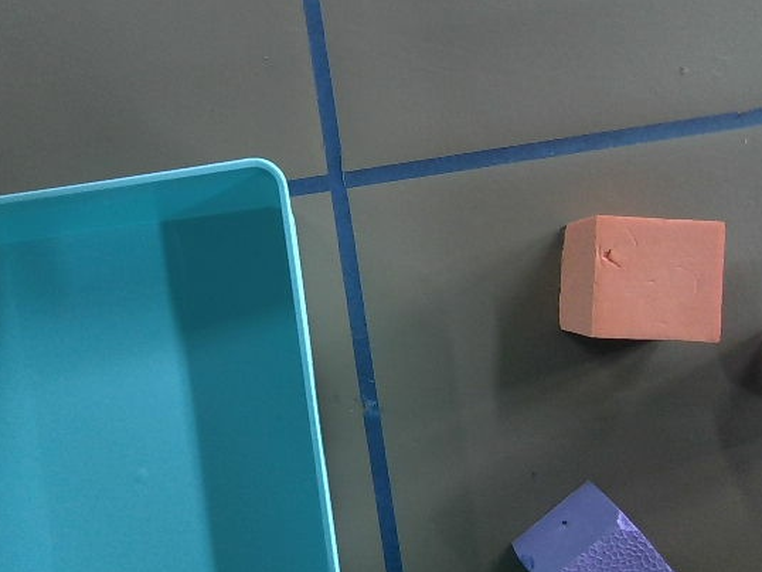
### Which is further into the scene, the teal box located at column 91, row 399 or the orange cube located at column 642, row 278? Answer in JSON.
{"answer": "teal box"}

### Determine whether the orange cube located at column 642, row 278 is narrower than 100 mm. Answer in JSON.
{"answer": true}

